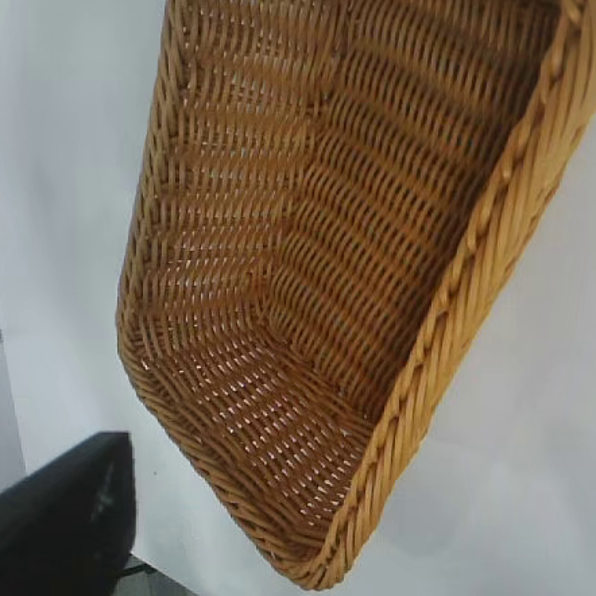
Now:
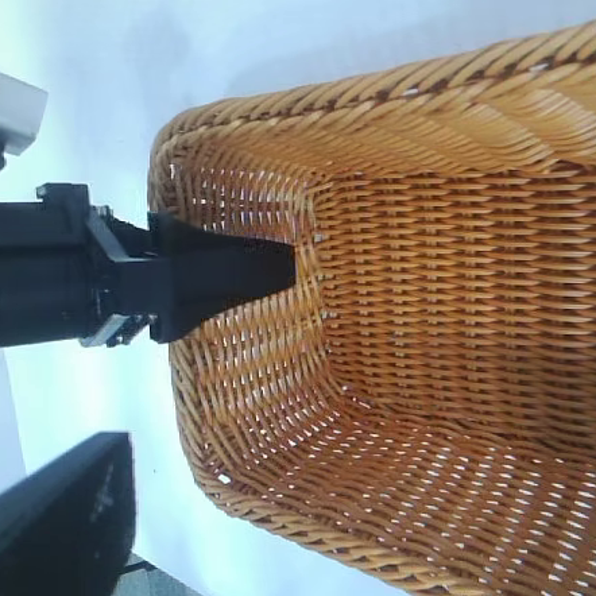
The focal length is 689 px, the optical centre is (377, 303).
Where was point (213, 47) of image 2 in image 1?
hidden
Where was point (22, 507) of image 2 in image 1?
on the gripper
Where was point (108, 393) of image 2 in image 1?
[108, 393]
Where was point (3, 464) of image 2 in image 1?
[3, 465]
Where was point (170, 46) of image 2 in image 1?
hidden
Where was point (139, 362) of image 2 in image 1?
hidden
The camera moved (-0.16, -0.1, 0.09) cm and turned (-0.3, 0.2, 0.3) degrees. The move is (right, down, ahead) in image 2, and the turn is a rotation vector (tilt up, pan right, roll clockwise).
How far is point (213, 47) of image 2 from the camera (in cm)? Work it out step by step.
Same point in image 1: hidden, so can't triangulate
Estimated depth ≈ 40.5 cm
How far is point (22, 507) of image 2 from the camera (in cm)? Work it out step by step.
Same point in image 1: it moves with the camera, so can't triangulate
Estimated depth ≈ 9.0 cm
